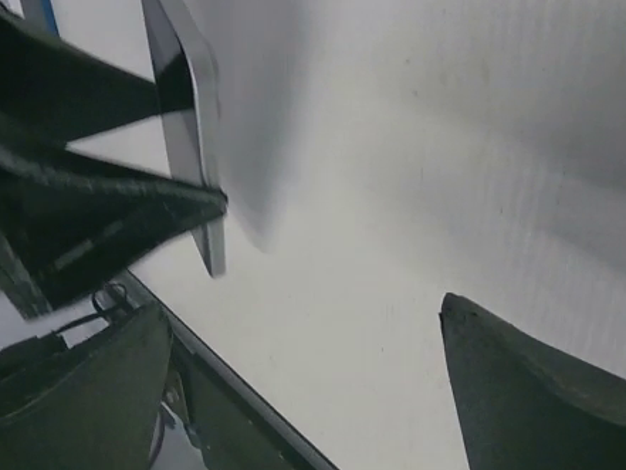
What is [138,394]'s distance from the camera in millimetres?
118

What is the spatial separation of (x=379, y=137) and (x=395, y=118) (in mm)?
12

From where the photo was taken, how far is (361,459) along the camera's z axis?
0.966 feet

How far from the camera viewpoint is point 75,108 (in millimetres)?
249

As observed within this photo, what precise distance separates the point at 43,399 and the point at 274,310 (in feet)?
0.791

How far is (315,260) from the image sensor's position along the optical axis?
0.886ft

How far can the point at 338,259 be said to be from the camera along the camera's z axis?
0.254 m

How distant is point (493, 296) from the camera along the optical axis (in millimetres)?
187

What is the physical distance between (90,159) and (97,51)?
282 millimetres

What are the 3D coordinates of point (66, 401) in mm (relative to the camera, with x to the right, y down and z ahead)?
(-38, 26, 85)

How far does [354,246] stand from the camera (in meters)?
0.241

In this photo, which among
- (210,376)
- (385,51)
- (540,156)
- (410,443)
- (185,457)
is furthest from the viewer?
(185,457)

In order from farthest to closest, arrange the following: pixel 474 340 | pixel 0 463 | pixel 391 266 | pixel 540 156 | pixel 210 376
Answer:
pixel 210 376 > pixel 391 266 > pixel 540 156 > pixel 474 340 > pixel 0 463

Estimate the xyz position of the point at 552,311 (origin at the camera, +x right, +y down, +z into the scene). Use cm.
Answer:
(7.4, 2.4, 17.0)

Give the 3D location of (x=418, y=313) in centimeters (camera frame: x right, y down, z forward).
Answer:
(4.2, 3.1, 22.1)

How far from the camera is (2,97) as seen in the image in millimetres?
231

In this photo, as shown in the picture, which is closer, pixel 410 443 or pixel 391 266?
pixel 391 266

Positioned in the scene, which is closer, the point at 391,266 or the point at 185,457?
the point at 391,266

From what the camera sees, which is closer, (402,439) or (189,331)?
(402,439)

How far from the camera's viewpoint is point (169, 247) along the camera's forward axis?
433 mm

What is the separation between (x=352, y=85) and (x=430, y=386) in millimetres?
126

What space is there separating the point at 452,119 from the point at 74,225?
0.446 ft

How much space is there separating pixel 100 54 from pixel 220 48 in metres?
0.191
